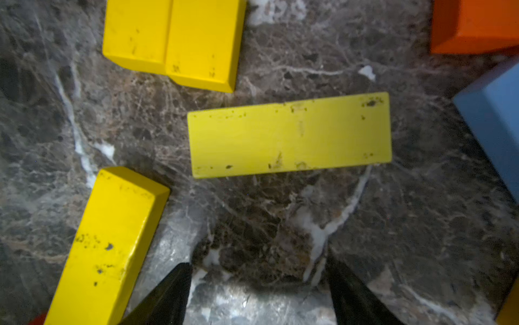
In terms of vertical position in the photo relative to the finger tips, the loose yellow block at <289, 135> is further up.
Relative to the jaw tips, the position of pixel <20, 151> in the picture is higher.
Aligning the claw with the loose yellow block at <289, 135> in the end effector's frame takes 1 cm right and 6 cm up.
